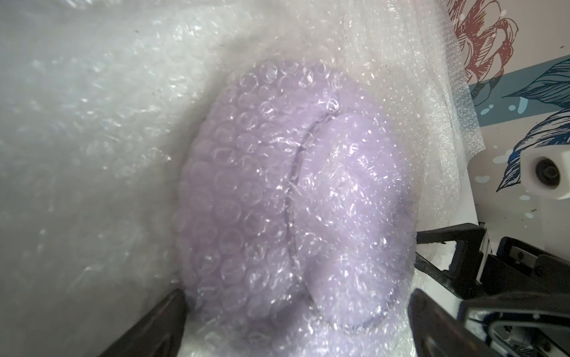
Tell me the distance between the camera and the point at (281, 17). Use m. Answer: 0.149 meters
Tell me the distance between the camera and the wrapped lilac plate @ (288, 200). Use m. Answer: 0.098 meters
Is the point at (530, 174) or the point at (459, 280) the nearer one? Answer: the point at (530, 174)
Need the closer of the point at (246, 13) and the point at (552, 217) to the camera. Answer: the point at (246, 13)
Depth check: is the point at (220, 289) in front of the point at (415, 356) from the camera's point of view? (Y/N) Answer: Y
